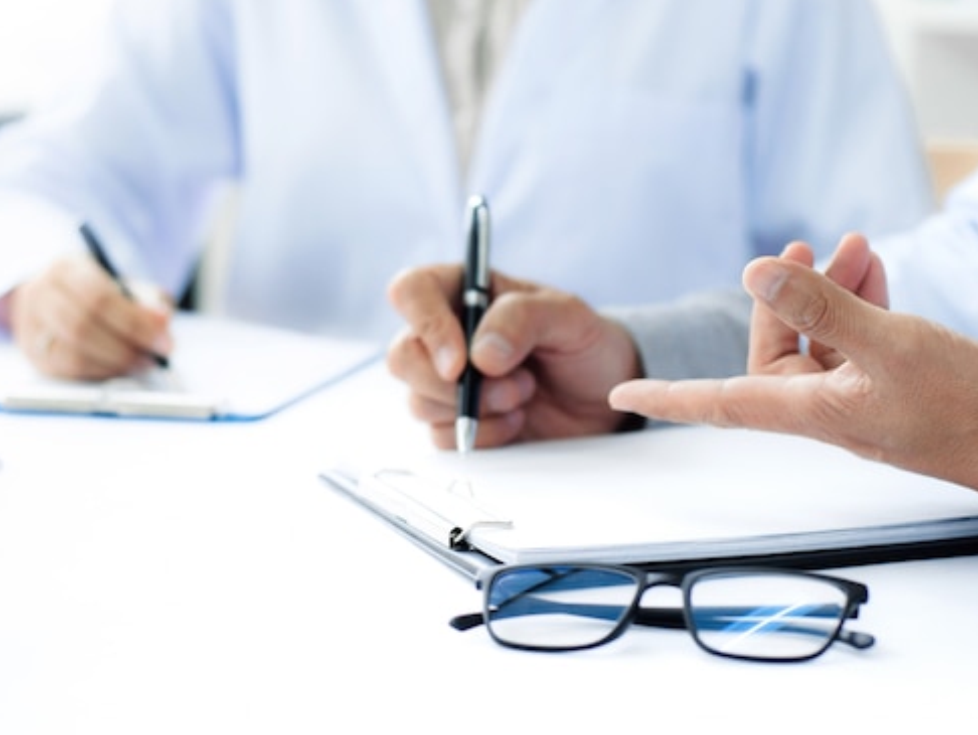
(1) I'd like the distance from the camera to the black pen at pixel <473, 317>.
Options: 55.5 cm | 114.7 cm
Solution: 114.7 cm
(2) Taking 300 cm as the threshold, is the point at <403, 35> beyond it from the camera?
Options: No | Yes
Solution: No
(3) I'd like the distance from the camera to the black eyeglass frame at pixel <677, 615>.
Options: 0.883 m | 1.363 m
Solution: 0.883 m
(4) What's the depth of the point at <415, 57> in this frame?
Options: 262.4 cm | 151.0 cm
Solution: 151.0 cm
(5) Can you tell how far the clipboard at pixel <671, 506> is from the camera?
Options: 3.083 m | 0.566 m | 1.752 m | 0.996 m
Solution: 0.996 m
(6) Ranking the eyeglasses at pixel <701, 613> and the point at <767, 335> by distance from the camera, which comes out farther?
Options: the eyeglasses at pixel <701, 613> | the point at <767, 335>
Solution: the point at <767, 335>
